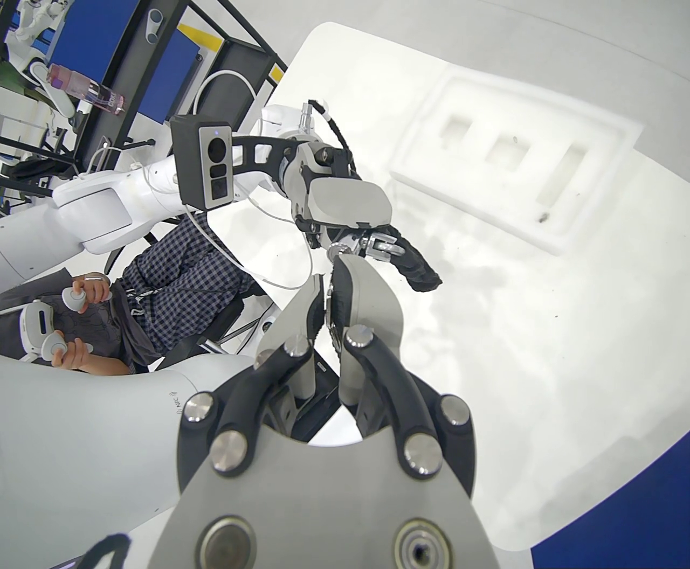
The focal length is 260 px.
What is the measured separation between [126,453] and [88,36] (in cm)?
208.8

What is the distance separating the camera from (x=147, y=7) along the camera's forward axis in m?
0.74

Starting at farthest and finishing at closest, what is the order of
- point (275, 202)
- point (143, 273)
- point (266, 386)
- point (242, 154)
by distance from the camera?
1. point (143, 273)
2. point (275, 202)
3. point (242, 154)
4. point (266, 386)

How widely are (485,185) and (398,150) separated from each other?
6.41 inches

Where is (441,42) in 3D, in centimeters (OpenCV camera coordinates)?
(46.4, -101.8, 105.9)

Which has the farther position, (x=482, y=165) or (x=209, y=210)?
(x=482, y=165)

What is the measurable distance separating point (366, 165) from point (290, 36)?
1520 millimetres

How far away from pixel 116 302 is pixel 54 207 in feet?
2.06

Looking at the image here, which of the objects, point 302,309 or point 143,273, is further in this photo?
point 143,273

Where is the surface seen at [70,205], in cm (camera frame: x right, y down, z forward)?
(-37.3, -9.6, 33.9)

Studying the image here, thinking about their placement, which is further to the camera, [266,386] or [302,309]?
[302,309]

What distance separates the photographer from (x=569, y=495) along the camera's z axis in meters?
0.34

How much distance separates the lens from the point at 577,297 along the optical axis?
36.1 centimetres

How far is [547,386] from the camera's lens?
1.220 feet

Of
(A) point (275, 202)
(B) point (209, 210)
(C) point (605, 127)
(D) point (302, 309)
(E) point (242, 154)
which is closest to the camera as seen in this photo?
(D) point (302, 309)

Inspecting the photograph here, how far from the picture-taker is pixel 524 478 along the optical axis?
1.229ft

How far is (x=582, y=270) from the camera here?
0.36m

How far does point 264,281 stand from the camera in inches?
24.55

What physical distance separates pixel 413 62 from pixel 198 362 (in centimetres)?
70.6

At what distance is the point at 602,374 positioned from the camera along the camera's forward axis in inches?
13.39

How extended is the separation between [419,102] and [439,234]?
0.840 feet

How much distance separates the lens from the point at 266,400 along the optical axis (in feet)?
0.23

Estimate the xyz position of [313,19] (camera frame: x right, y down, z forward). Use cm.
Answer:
(-12.9, -143.6, 136.4)
